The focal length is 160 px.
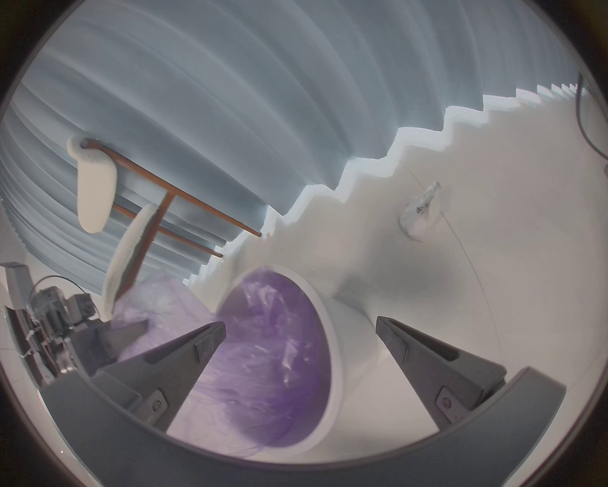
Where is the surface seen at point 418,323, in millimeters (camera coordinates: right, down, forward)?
(218, 151, 255)

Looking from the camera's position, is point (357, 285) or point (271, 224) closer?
point (357, 285)

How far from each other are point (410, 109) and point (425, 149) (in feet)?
0.41

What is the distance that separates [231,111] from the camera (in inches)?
13.87

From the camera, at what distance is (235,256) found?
2.527ft

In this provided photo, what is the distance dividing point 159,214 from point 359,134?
0.65 m

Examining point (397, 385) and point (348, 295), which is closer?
point (397, 385)

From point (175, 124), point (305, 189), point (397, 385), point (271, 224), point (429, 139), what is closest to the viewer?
point (397, 385)

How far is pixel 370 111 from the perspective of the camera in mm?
309

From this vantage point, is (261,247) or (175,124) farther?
(261,247)

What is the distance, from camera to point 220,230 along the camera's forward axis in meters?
0.72

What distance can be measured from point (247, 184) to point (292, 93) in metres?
0.28

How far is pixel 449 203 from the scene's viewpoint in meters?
0.29

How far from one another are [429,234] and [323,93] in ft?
1.36

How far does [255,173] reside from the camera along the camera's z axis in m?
0.47

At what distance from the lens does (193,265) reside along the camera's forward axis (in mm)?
885

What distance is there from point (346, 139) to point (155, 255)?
1067 millimetres

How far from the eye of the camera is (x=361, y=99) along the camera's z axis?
284mm

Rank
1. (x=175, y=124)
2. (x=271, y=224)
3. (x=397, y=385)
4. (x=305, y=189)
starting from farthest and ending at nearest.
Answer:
(x=271, y=224) → (x=305, y=189) → (x=175, y=124) → (x=397, y=385)

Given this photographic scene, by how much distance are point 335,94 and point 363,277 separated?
0.44 m

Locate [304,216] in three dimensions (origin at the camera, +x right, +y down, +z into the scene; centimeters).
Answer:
(0.4, -10.0, 57.9)

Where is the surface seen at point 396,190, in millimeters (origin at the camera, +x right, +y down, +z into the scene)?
(250, -145, 395)

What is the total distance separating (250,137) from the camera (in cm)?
41.9
